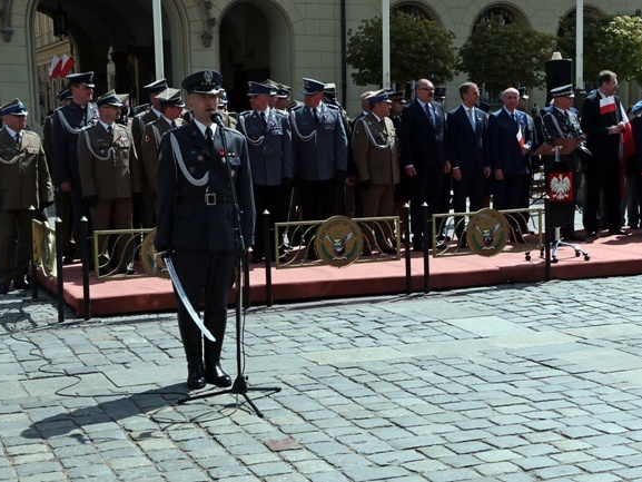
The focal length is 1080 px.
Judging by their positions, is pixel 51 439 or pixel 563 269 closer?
pixel 51 439

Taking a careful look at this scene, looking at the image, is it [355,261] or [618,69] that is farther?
[618,69]

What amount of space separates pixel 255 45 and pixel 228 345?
27.3m

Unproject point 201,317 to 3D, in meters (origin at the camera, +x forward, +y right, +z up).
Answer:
(8.42, -0.93, -0.60)

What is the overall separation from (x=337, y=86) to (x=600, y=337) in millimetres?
24656

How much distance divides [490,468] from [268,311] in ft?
16.8

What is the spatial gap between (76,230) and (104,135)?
1.45 metres

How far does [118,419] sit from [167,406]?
1.26ft

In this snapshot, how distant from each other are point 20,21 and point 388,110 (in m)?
18.5

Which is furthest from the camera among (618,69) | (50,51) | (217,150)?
(50,51)

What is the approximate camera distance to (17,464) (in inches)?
235

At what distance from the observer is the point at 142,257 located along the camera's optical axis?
10715 millimetres

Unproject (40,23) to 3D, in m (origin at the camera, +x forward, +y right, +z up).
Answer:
(58.95, -15.33, 11.86)

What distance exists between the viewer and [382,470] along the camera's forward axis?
18.8 feet

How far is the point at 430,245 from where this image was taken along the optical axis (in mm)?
13577

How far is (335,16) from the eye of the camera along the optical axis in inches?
1293

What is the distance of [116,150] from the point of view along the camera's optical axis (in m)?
12.0

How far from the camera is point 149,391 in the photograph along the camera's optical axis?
7.53m

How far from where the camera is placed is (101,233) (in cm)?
1047

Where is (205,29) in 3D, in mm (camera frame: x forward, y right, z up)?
(31039, -3335, 6093)

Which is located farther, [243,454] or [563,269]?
[563,269]

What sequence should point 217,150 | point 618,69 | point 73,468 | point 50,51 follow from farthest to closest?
point 50,51 > point 618,69 > point 217,150 > point 73,468

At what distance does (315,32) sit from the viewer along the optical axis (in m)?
32.6
